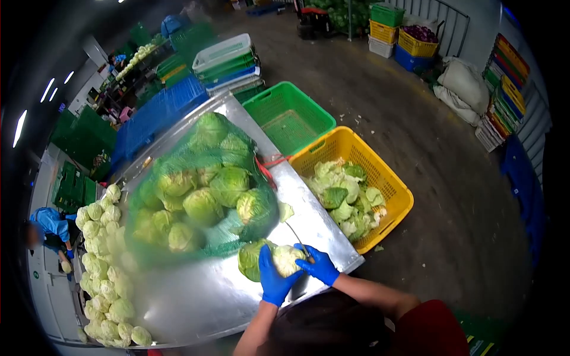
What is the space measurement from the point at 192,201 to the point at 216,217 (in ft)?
0.355

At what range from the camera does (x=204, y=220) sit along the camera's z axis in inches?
24.45

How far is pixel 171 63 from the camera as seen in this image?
2373mm

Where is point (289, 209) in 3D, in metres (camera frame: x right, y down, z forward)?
(0.037, 0.124, 0.638)

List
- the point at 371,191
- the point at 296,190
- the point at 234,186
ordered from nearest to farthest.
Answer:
the point at 234,186
the point at 296,190
the point at 371,191

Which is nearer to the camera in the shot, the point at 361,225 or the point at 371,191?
the point at 361,225

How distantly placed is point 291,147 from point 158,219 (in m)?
0.971

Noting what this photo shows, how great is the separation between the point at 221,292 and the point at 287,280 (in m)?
0.318

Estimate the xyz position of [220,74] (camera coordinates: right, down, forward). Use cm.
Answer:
(-55.9, -95.3, 149.9)

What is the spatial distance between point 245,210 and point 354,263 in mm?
379

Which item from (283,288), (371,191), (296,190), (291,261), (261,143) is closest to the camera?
(283,288)

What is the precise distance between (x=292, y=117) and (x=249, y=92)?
2.364 feet

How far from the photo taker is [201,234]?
61.9 cm

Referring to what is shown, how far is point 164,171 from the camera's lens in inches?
21.10

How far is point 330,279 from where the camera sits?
408 mm

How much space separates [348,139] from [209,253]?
90.6 centimetres

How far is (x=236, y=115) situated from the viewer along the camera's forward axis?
904 mm

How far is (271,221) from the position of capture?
62.3 cm

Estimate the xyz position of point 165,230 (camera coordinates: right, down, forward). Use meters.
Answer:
(-0.417, 0.208, 0.557)

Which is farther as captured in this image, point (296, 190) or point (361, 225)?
point (361, 225)

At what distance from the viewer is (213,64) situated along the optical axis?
1.381m

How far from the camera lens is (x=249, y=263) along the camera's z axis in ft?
1.894
